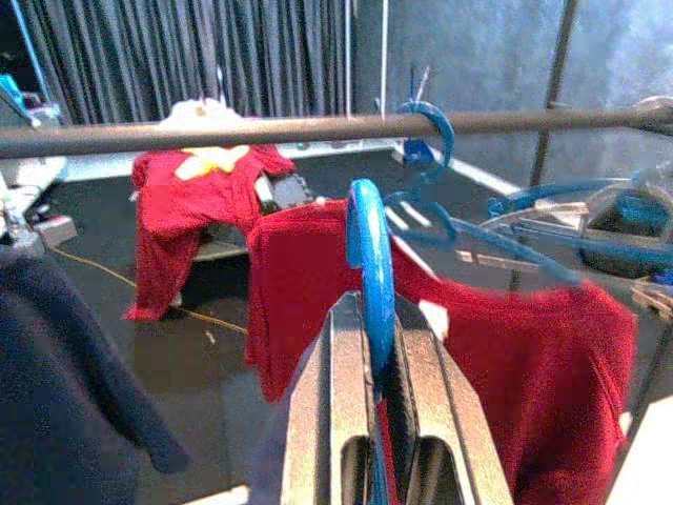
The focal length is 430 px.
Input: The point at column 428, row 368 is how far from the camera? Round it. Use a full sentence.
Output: The estimated depth of the point at column 428, row 368 from the camera is 0.08 metres.
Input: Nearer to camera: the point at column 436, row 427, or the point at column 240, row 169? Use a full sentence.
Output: Looking at the point at column 436, row 427 and the point at column 240, row 169, what sits nearer the lens is the point at column 436, row 427.
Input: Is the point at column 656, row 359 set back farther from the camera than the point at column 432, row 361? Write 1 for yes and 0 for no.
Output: 1
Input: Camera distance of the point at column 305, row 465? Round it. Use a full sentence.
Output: In this image, the depth of the point at column 305, row 465 is roughly 0.06 metres.
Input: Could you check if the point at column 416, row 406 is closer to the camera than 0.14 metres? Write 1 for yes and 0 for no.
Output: 1
